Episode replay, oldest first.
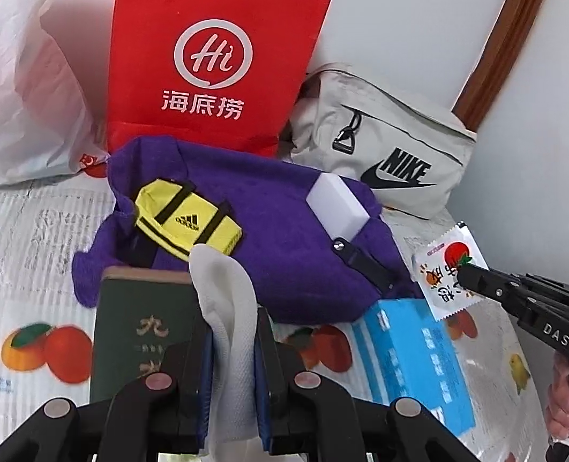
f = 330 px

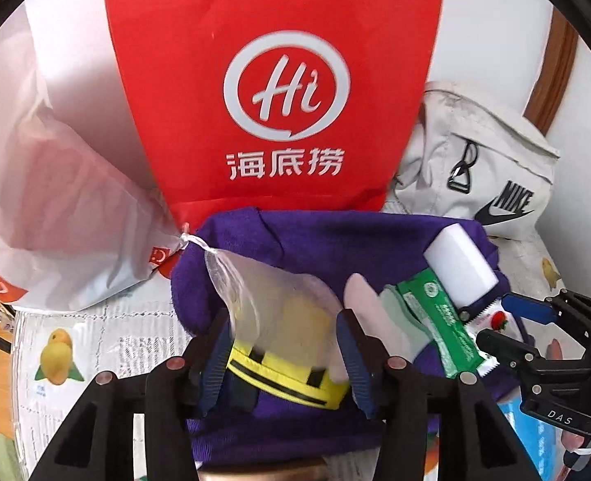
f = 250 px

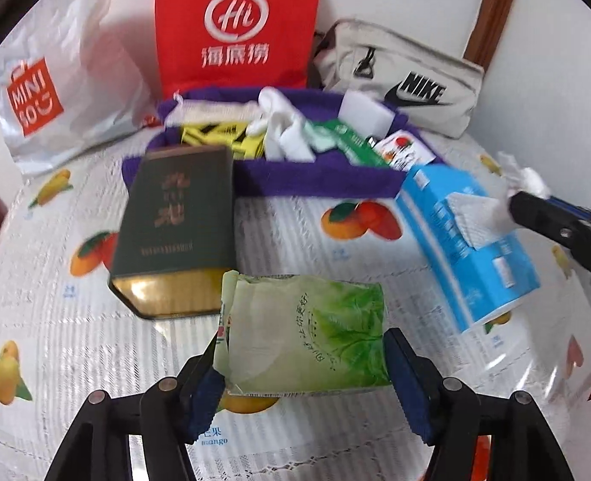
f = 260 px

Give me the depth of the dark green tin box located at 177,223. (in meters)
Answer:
0.143
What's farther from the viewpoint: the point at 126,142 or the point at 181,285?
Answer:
point at 126,142
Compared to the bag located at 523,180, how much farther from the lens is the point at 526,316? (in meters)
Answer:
0.097
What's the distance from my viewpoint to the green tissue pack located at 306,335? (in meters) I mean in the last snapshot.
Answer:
0.101
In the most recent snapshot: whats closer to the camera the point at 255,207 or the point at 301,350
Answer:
point at 301,350
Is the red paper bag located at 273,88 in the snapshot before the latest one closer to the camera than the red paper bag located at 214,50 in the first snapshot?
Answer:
yes
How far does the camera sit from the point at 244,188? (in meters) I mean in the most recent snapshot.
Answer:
0.240
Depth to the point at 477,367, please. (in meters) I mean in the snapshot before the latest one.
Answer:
0.184
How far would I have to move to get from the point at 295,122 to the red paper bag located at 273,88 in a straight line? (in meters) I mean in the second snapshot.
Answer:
0.033
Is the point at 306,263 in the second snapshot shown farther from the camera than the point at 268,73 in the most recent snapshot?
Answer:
no
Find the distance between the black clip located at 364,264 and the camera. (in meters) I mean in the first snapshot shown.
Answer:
0.394
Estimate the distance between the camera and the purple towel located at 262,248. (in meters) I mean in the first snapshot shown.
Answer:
0.364
